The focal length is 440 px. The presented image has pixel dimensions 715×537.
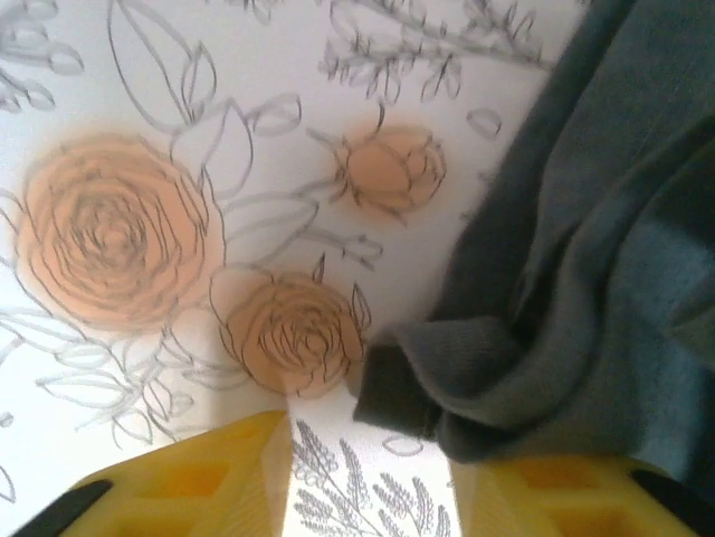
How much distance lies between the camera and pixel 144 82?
0.267 ft

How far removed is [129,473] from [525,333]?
0.075 m

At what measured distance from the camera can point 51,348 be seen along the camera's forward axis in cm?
9.0

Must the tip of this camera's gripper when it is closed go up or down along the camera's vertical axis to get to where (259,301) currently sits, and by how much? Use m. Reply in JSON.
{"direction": "up", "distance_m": 0.028}

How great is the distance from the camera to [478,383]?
0.277 feet

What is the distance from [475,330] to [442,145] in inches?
1.46

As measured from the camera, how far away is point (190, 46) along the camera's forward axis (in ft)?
0.264

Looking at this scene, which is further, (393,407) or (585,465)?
(393,407)

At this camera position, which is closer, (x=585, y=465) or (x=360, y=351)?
(x=585, y=465)

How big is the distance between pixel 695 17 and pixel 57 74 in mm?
120

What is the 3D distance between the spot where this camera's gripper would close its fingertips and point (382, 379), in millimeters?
11

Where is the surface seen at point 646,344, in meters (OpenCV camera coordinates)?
(0.055, 0.014, 0.083)

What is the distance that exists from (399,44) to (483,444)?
7.4 cm

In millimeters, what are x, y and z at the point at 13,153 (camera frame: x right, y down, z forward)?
(-67, -22, 83)

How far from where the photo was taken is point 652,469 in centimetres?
6.5

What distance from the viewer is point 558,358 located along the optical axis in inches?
3.14

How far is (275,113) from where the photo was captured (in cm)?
8.3

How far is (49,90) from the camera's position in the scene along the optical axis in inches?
3.18

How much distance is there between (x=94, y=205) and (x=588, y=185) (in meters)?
0.097

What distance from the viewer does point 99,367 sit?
9.1 centimetres

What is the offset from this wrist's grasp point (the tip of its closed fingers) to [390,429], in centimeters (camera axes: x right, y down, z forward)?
(0.5, 0.1, 0.3)

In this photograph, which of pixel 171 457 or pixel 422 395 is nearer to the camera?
pixel 171 457

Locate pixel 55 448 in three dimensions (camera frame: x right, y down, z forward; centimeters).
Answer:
(-6.7, 3.9, 9.4)

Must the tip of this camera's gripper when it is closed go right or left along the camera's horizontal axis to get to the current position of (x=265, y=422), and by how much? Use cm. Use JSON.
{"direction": "left", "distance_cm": 2.0}

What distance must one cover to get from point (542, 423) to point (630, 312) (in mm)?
28
